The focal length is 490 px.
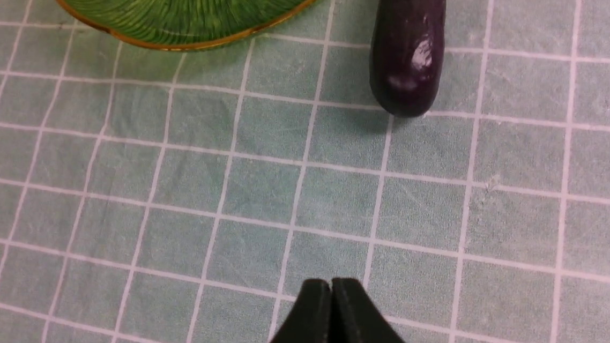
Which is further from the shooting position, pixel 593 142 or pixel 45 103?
pixel 45 103

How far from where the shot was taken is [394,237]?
0.271 m

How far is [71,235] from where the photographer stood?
0.318m

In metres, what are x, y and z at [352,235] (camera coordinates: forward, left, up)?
(0.276, -0.027, -0.037)

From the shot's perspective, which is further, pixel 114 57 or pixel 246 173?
pixel 114 57

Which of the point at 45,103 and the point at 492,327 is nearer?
the point at 492,327

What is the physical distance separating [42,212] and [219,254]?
130 mm

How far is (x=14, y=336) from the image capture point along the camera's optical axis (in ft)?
1.012

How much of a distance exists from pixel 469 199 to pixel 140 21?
0.805 feet

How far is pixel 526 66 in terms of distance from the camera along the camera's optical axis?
28.0cm

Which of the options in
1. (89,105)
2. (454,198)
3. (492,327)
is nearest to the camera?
(492,327)

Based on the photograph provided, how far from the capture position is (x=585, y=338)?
23.6 centimetres

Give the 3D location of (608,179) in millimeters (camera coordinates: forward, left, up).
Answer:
(255, -160, -4)

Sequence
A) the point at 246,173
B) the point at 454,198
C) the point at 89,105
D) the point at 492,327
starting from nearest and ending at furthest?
the point at 492,327
the point at 454,198
the point at 246,173
the point at 89,105

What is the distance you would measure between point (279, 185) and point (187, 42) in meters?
0.113

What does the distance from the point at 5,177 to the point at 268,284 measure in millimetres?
206

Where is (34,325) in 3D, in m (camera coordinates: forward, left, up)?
(0.307, 0.170, -0.097)

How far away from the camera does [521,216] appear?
0.259 metres

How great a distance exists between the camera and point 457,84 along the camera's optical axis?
11.27 inches

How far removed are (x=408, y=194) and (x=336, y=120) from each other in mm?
64

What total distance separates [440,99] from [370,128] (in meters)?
0.044

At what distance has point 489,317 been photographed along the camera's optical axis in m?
0.249

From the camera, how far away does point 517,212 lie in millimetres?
260
